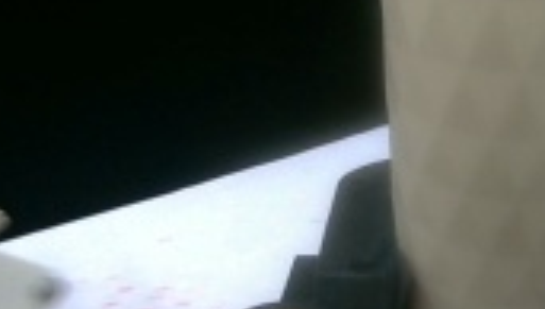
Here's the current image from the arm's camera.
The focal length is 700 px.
From the camera, how far is the point near (x=508, y=138)? [m] Roughly is fine.
0.07 metres

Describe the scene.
A blurry close-up shows a bright white surface with faint reddish marks, set against a very dark background. A beige object with a faint triangle pattern fills the right side, with a dark, stepped shape beside it. A small part of something pale shows at the left edge.

Which lies at the greater depth: the spot at (x=368, y=294) or the spot at (x=231, y=243)?
the spot at (x=231, y=243)

How far from the camera would you say the spot at (x=431, y=215) is? [m] Roughly is fine.
0.07 metres

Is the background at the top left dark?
Yes, it is almost completely black.

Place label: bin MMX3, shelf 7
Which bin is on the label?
Bin MMX3

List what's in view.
Beige patterned object, dark stepped shape, white surface with reddish marks, pale object at the left edge

